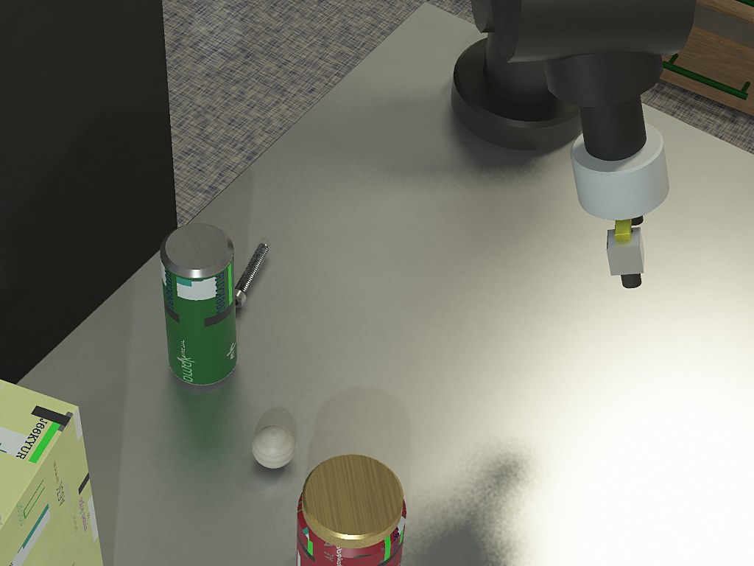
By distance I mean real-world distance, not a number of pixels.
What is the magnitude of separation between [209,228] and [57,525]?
0.287m

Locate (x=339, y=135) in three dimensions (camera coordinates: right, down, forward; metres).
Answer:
(-0.033, -0.131, 1.427)

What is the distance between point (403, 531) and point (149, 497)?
205mm

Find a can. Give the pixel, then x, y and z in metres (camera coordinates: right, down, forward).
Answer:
(199,303), at (-0.128, 0.015, 1.159)

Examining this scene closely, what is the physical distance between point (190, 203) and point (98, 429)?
3.755 feet

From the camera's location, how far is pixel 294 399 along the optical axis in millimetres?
1233

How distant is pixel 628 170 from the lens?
1039mm

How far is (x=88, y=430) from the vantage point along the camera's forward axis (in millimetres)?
1205

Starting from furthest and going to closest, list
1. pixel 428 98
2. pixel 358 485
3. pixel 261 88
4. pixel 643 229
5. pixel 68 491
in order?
1. pixel 261 88
2. pixel 428 98
3. pixel 643 229
4. pixel 358 485
5. pixel 68 491

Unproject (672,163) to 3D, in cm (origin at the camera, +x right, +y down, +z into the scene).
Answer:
(26.3, -10.6, 142.4)

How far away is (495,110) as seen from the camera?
1.407m

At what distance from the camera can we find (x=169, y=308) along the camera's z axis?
117.8 cm

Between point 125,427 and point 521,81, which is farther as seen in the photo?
point 521,81

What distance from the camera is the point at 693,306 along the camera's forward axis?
131.4 centimetres

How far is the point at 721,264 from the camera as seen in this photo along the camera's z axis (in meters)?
1.347

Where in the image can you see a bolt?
(249, 274)

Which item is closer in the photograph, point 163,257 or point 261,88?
point 163,257

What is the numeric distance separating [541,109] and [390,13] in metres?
1.258

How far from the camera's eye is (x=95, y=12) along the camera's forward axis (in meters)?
1.715
